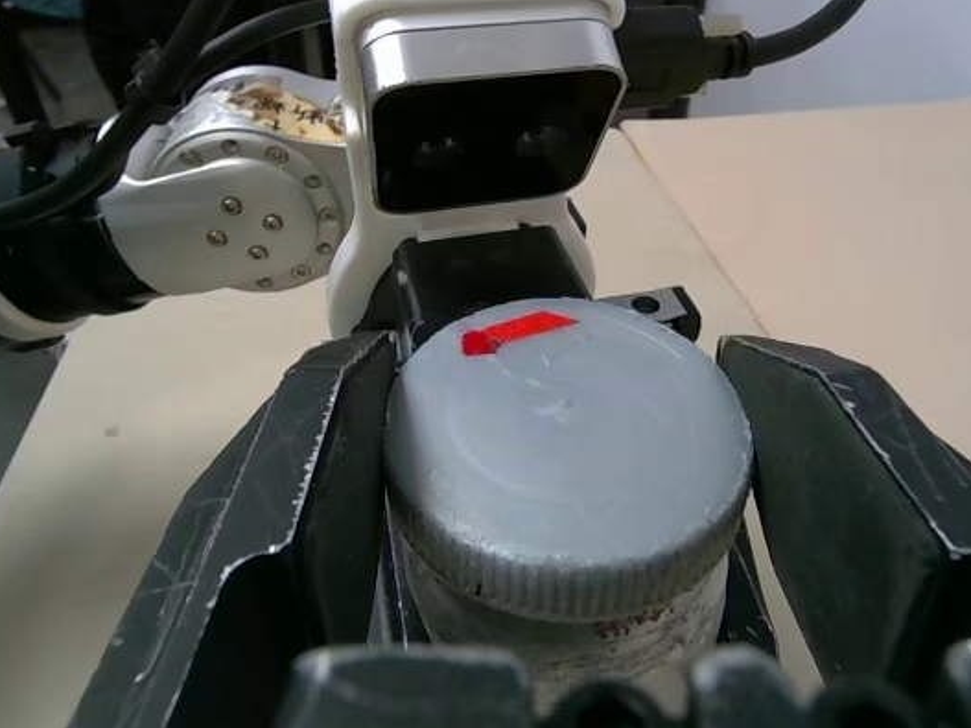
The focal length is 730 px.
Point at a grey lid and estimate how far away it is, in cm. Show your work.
Location: (570, 469)
Endpoints: (387, 460), (750, 460)
Apparent span = 750 - 387 = 363 px
True span ≈ 4.4 cm
Distance from the camera = focal length · true span / apparent span = 730 · 4.4 / 363 = 8.8 cm
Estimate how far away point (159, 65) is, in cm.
14.4
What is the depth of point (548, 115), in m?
0.123
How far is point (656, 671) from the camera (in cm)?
8.7
